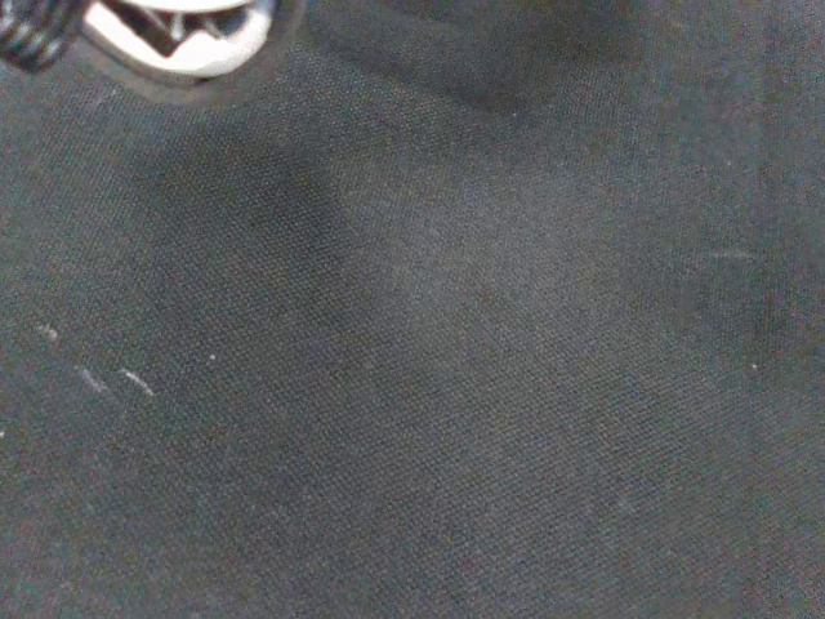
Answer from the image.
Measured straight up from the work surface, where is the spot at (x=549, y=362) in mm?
0 mm
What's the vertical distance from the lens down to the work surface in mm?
116 mm
